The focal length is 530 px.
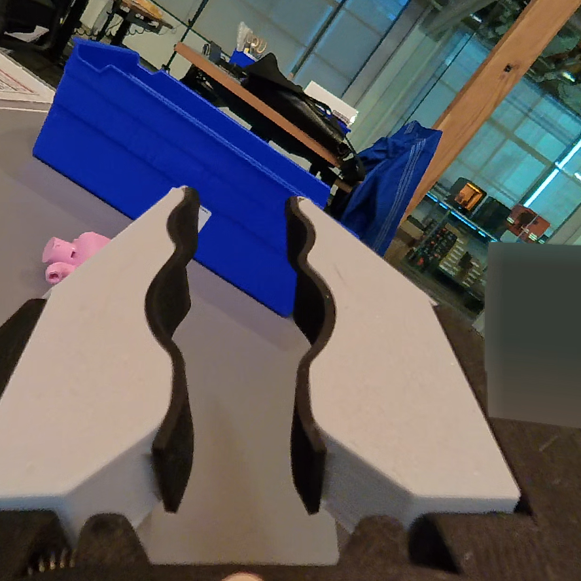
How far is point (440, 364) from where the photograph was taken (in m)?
0.085

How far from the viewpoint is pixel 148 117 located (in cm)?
40.2

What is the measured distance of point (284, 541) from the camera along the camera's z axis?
10.07 inches

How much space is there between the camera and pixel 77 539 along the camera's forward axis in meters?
0.065

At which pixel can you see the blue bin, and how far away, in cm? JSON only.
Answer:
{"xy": [167, 164], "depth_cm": 42.1}

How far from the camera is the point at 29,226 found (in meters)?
0.327

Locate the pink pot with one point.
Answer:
[69, 251]

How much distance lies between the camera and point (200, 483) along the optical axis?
0.249 meters

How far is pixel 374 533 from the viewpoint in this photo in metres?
0.063

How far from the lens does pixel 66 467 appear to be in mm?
67
